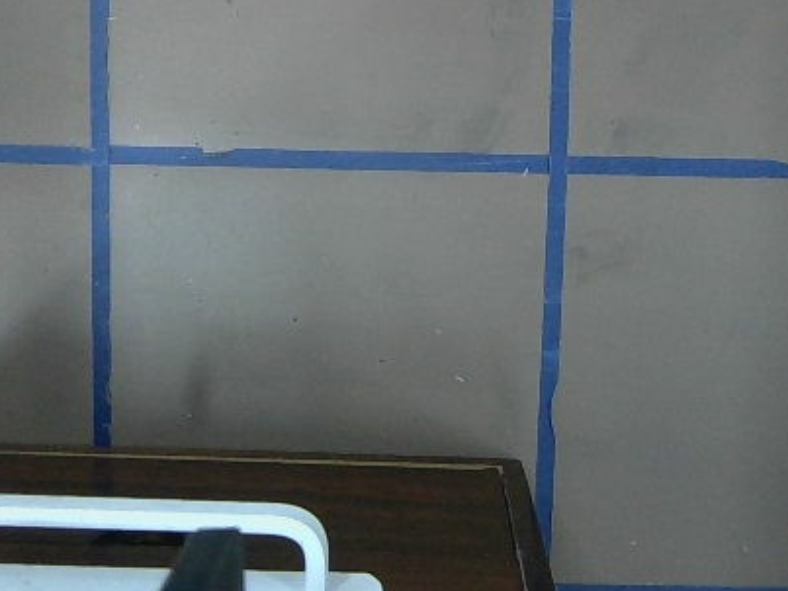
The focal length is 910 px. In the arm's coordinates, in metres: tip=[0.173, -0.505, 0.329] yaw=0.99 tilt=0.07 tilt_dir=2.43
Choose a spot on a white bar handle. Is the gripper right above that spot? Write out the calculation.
White bar handle: pixel (122, 513)
Where the gripper would land: (469, 299)
Gap right in the image ≈ -0.132 m
Gap up in the image ≈ -0.054 m
Image right, in the arm's axes = (cos(yaw), sin(yaw)) = (cos(0.99), sin(0.99)) = (0.549, 0.836)
Image up, in the arm's axes = (-sin(yaw), cos(yaw)) = (-0.836, 0.549)
Move = gap right × image right + gap up × image up = -0.132 × (0.549, 0.836) + (-0.054) × (-0.836, 0.549) = (-0.027, -0.140) m
Target = tip + move = (0.173, -0.505) + (-0.027, -0.140) = (0.146, -0.645) m
Length of the move = √((-0.027)² + (-0.140)²) = 0.143 m
Lined up (within 0.02 m)? 0.143 ≥ 0.02, so no
